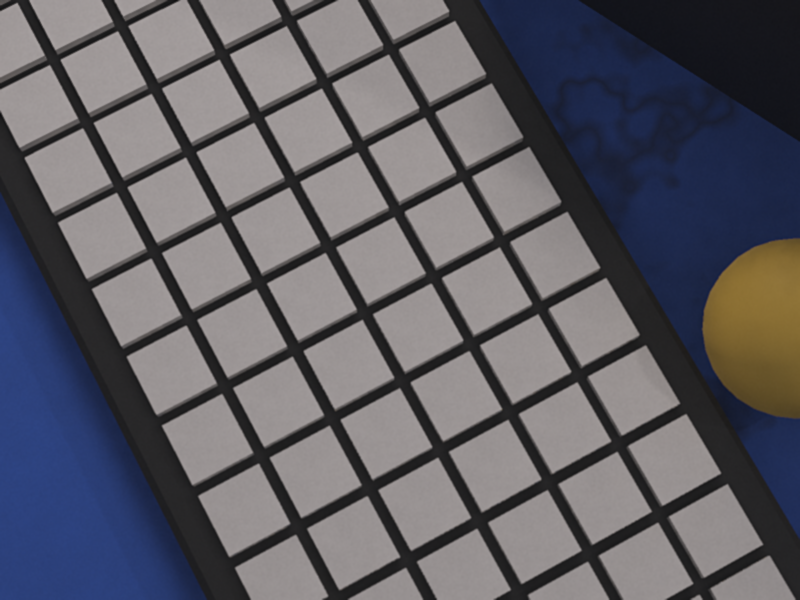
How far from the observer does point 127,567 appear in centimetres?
39.5

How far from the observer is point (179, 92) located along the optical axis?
15.94 inches

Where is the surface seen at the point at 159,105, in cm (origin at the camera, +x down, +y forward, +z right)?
(-4.9, 40.7, -6.0)

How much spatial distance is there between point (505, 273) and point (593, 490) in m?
0.056

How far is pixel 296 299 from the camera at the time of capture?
0.393 metres

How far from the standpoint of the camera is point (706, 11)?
39.0cm

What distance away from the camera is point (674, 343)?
15.49 inches

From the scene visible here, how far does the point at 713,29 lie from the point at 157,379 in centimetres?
15.9

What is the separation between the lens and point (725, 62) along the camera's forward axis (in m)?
0.407

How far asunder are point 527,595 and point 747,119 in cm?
13.7

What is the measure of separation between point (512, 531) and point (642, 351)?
0.054 meters

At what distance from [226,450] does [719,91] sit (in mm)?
158

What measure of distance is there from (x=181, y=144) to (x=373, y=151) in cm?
4.8

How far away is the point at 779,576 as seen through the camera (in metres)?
0.378

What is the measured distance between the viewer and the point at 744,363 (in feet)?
1.224

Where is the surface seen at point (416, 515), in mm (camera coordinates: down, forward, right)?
(51, 381, 4)

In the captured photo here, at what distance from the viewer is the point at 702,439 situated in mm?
388

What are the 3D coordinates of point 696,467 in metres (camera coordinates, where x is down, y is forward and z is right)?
(0.040, 0.383, 0.070)
